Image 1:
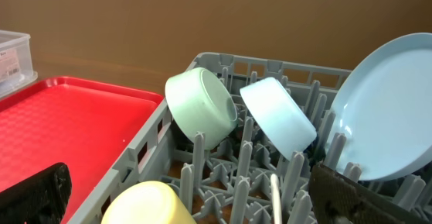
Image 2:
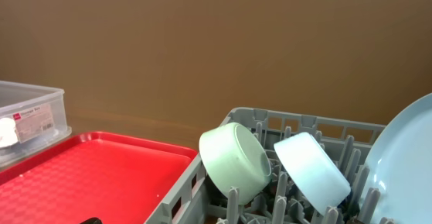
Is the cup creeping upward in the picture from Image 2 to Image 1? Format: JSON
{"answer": "yes"}
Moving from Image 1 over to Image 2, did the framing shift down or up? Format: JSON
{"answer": "up"}
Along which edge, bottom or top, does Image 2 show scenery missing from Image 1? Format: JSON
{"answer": "top"}
